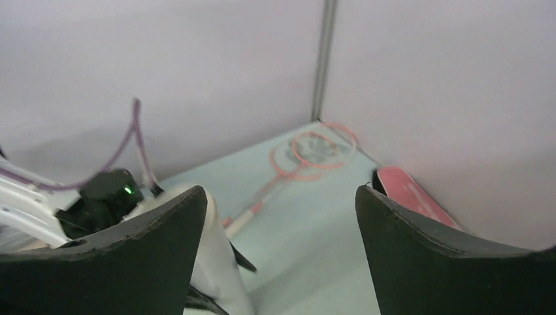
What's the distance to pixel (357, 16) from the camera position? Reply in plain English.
From where the picture was taken, pixel (357, 16) is about 812 millimetres away.
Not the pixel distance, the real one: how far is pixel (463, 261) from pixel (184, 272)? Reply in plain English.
The distance of pixel (463, 261) from pixel (184, 272) is about 102 millimetres.
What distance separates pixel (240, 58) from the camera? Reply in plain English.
The picture puts pixel (240, 58) at a depth of 806 millimetres.
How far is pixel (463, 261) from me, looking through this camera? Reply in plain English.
Pixel (463, 261) sits 61 millimetres from the camera.
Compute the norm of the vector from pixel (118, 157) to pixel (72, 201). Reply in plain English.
Straight-line distance, pixel (118, 157) to pixel (72, 201): 375 millimetres.
